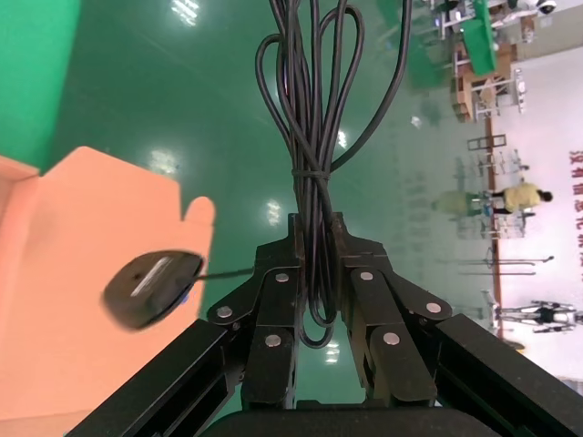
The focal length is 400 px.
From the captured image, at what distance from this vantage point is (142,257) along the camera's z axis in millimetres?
468

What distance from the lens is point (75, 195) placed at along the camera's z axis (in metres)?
0.417

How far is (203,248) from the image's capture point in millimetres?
549

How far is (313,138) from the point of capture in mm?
136

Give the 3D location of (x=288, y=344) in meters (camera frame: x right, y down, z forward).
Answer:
(-0.001, 0.028, 0.087)

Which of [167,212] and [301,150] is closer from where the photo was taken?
[301,150]

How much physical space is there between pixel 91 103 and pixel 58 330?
288 millimetres

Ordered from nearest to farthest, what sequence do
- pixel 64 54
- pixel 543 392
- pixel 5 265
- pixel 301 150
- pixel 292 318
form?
pixel 543 392, pixel 292 318, pixel 301 150, pixel 5 265, pixel 64 54

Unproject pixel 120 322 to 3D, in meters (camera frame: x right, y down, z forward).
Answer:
(-0.191, 0.117, 0.443)

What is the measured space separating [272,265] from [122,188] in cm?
39.0

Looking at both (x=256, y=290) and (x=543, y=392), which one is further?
(x=256, y=290)

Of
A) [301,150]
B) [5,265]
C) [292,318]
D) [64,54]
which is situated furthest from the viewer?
[64,54]

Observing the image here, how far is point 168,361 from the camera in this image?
85 millimetres

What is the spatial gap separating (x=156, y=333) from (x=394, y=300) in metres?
0.439

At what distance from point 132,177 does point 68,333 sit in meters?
0.184

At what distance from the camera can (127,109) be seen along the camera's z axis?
55.6cm

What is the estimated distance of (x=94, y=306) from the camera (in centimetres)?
42.2

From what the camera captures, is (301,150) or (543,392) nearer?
(543,392)

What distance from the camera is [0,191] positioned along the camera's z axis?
1.325ft

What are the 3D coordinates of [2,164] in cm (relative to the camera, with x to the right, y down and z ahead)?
(-27.8, -5.2, 37.9)

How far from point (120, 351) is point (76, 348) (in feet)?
0.163

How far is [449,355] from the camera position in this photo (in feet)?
0.298

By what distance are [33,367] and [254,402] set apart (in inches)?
15.57
